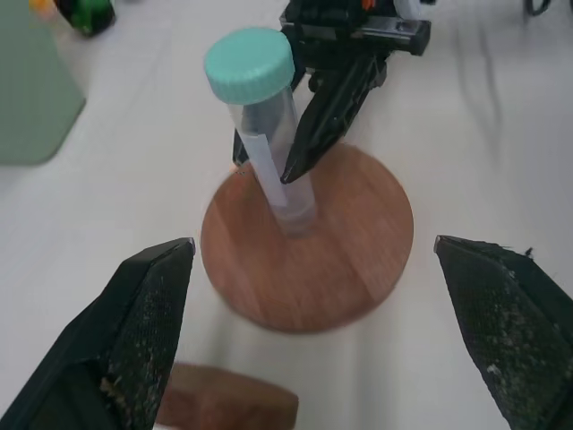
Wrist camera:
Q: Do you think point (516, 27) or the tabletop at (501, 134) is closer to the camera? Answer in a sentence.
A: The tabletop at (501, 134) is the nearer one.
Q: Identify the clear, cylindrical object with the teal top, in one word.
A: Tube
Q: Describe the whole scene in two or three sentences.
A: A black robotic gripper holds a clear tube with a teal cap over a round brown wooden board on a white surface. The dark fingers of another gripper frame the lower left and right of the view, with a brown object partly visible between them. Part of a grey-green object and some blurry colorful items can be seen at the top left.
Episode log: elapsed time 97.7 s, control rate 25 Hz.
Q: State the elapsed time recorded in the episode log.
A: The elapsed time is 97.7 s.
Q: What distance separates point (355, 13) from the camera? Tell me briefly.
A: Estimated at 16.9 cm.
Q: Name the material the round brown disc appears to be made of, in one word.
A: Wood
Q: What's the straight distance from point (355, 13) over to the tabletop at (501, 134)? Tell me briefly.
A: About 14.6 cm.
